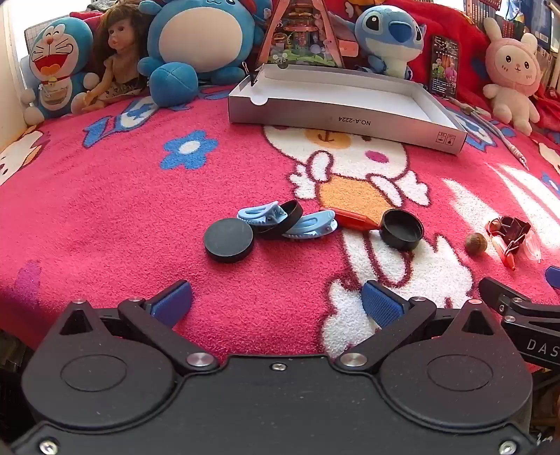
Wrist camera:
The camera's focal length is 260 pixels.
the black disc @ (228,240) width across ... 0.032 metres
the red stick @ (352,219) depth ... 0.175 metres
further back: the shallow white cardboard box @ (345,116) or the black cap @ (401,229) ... the shallow white cardboard box
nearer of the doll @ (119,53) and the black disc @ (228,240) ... the black disc
